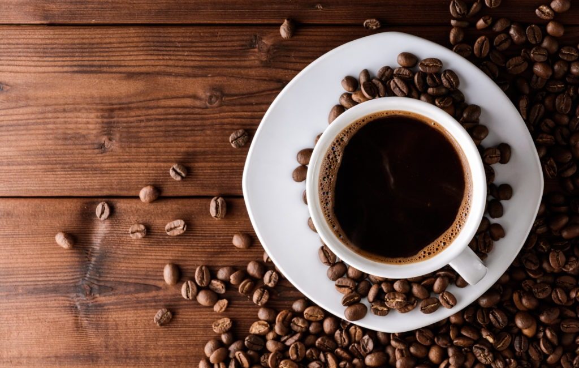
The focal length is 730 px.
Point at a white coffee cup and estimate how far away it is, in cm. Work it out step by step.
Location: (472, 218)
Endpoints: (337, 118), (478, 281)
Size in the image = √((478 - 337)² + (281 - 118)²) = 216 px
Actual size ≈ 10.3 cm
Distance = focal length · actual size / size in the image = 730 · 10.3 / 216 = 34.8 cm
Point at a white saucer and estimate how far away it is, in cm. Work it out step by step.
Location: (312, 120)
Endpoints: (242, 182), (536, 157)
Size in the image = √((536 - 242)² + (182 - 157)²) = 295 px
Actual size ≈ 15.1 cm
Distance = focal length · actual size / size in the image = 730 · 15.1 / 295 = 37.4 cm
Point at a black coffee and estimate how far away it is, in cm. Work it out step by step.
Location: (395, 188)
Endpoints: (349, 126), (441, 249)
Size in the image = √((441 - 349)² + (249 - 126)²) = 154 px
Actual size ≈ 7.6 cm
Distance = focal length · actual size / size in the image = 730 · 7.6 / 154 = 36.0 cm
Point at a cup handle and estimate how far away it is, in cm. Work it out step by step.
Location: (469, 266)
Endpoints: (458, 255), (482, 278)
Size in the image = √((482 - 458)² + (278 - 255)²) = 33 px
Actual size ≈ 1.6 cm
Distance = focal length · actual size / size in the image = 730 · 1.6 / 33 = 35.4 cm
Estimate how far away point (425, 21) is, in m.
0.405
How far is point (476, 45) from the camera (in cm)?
39.7
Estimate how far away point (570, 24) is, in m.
0.403
